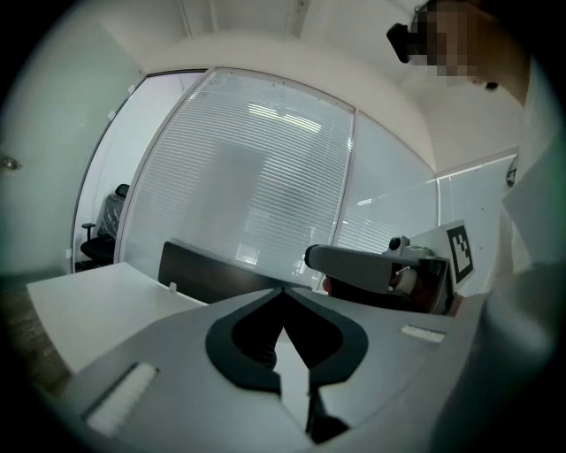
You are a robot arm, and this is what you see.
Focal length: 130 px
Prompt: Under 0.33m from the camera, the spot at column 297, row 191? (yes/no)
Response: no

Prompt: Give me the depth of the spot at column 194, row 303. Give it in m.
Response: approx. 0.530m

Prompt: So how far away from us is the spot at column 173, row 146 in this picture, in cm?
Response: approx. 60.1cm

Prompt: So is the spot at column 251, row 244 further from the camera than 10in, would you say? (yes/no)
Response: yes

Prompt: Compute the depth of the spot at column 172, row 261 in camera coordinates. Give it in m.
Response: approx. 0.541m

